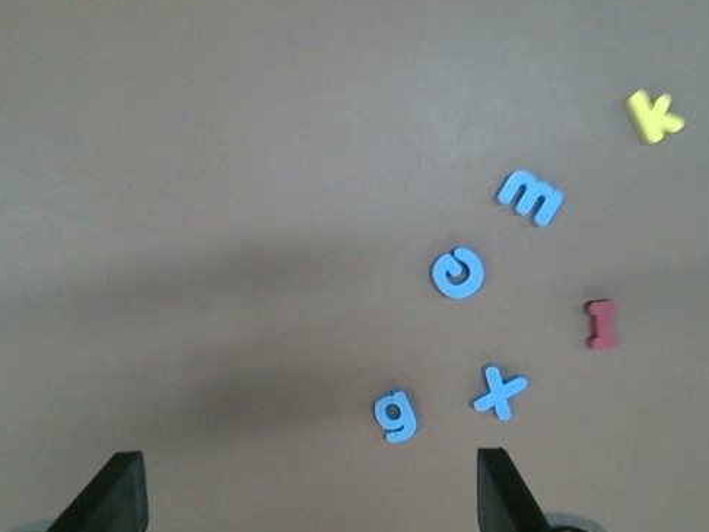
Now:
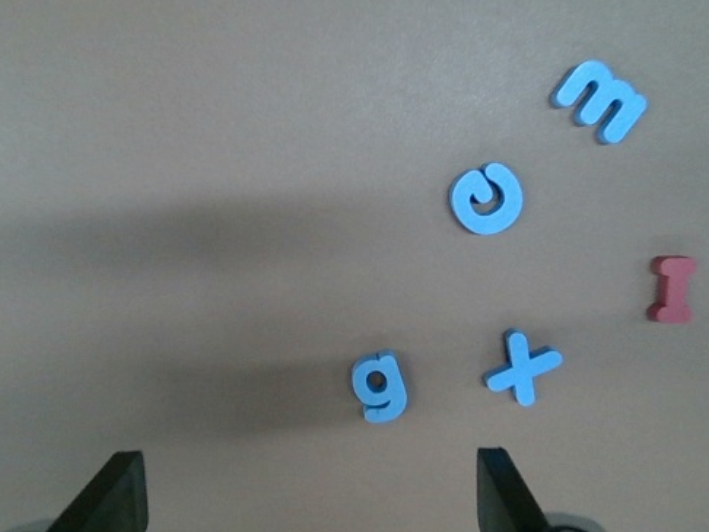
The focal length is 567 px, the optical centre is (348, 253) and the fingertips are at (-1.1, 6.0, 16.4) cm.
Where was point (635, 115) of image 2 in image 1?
[555, 205]
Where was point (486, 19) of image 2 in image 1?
[443, 145]
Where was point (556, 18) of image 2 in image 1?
[492, 140]
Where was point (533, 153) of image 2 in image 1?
[487, 237]
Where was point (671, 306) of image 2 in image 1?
[602, 337]
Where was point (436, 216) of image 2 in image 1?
[423, 288]
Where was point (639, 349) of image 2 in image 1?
[583, 370]
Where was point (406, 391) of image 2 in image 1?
[415, 417]
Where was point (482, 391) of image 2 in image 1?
[471, 412]
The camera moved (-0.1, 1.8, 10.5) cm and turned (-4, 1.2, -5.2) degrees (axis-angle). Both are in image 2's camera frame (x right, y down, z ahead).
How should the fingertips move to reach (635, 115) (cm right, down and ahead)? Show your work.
Match in image 1: (555, 205)
Lens distortion: small
Without the rotation = (555, 205) rotated by (4, -1.2, 5.2) degrees = (548, 184)
Shift in x = 548 - 635 = -87 px
Pixels from centre = 548 - 348 = 200 px
Depth = (focal length × move right - pixels from centre × move ahead) / shift = (567 × (-0.1) - 200 × 10.5) / (-87) = (-56.7 - 2100) / (-87) = -2156.7 / (-87) = 24.8 cm
Right of the camera ≈ 12.7 cm
Down from the camera ≈ -6.1 cm
From the fingertips = (right, down, depth) - fingertips = (12.7, -6.1, 24.8) - (-1.1, 6.0, 16.4) = (13.8, -12.1, 8.4) cm
Would closing now pinch that exact spot? no
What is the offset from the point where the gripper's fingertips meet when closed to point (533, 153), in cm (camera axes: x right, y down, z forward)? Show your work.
Match in image 1: (487, 237)
Lens distortion: small
Without the rotation = (487, 237) rotated by (4, -1.2, 5.2) degrees = (478, 210)
Shift in y = 210 - 153 = 57 px
Pixels from centre = 210 - 253 = -43 px
Depth = (focal length × move down - pixels from centre × move ahead) / shift = (567 × 1.8 - (-43) × 10.5) / 57 = (1020.6 - (-451.5)) / 57 = 1472.1 / 57 = 25.8 cm
Right of the camera = (x - centre x) × depth / focal length = (533 - 348) × 25.8 / 567 = 8.4 cm
Down from the camera = (y - centre y) × depth / focal length = (153 - 253) × 25.8 / 567 = -4.6 cm
From the fingertips = (right, down, depth) - fingertips = (8.4, -4.6, 25.8) - (-1.1, 6.0, 16.4) = (9.5, -10.6, 9.4) cm
Would closing now pinch that exact spot? no
